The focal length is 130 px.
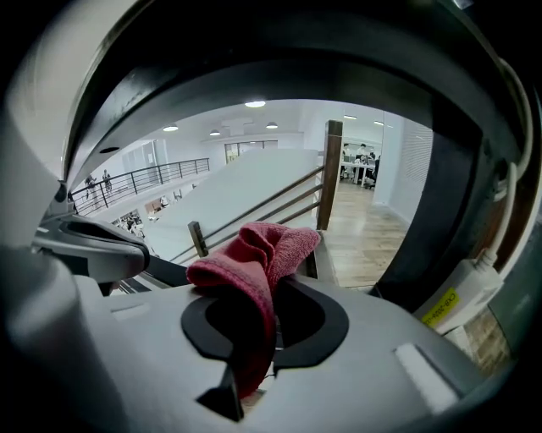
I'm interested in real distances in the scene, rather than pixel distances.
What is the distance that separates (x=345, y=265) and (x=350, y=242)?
1.231ft

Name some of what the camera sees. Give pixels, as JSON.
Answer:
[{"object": "red cloth", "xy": [255, 263]}]

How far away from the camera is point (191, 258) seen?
232.8 cm

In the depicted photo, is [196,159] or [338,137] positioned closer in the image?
[338,137]

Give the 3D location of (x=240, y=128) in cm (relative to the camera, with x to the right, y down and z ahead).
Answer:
(-124.9, -360.5, 488.6)

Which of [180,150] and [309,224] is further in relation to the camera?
[180,150]

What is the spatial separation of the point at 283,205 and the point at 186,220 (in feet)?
5.410

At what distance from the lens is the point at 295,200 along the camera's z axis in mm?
1436

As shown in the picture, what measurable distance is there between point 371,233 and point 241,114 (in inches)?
242.46

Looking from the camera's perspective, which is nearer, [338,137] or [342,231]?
[338,137]

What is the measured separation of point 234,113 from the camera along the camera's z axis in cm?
463.1

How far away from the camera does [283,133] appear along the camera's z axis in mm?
5837

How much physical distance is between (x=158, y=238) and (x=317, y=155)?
3515 millimetres

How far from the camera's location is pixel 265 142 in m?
6.494

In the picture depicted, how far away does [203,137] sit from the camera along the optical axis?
6045 mm

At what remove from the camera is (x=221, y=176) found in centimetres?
152.5

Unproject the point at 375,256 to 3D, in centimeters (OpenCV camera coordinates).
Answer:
(104.6, 44.6, 102.5)

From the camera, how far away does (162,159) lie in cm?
452.1
